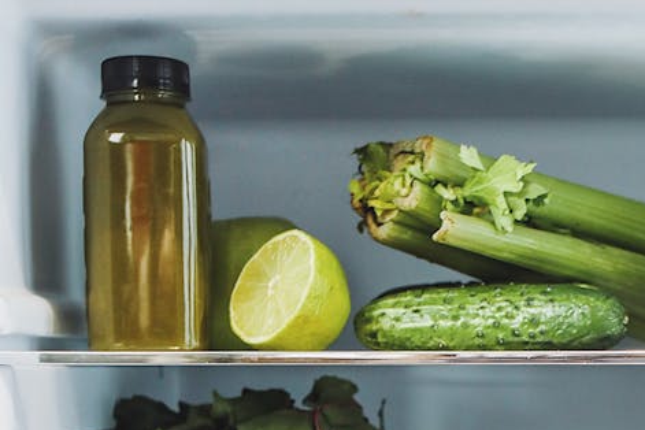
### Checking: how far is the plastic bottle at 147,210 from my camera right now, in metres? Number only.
1.097

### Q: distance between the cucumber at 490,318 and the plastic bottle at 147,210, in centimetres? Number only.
17.9

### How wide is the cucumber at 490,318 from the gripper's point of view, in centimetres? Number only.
3.2

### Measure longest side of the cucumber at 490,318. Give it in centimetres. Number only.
13.7

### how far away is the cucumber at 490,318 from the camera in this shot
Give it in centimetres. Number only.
111.2

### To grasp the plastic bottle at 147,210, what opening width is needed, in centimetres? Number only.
6.1

